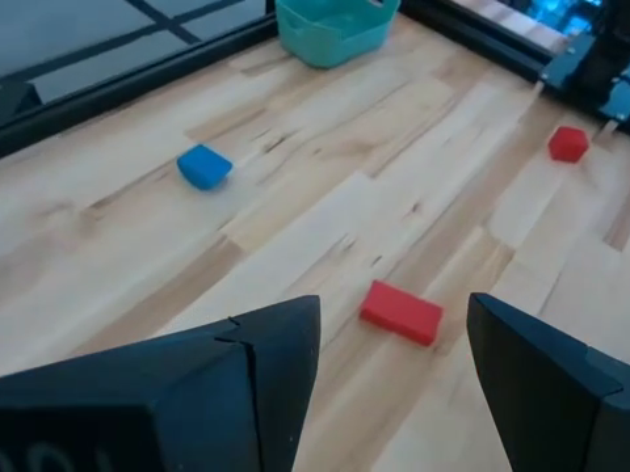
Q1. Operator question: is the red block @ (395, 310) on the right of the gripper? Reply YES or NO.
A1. YES

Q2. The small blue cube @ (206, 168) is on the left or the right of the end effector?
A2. Left

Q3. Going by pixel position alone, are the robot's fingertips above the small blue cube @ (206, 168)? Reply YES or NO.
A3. NO

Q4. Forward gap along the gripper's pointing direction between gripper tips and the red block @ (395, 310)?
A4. ~201 millimeters

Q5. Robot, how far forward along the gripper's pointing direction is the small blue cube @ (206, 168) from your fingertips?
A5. ~284 millimeters

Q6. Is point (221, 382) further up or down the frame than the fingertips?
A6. Down

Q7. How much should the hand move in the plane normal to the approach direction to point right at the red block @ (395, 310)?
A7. Right 21 millimeters; down 111 millimeters

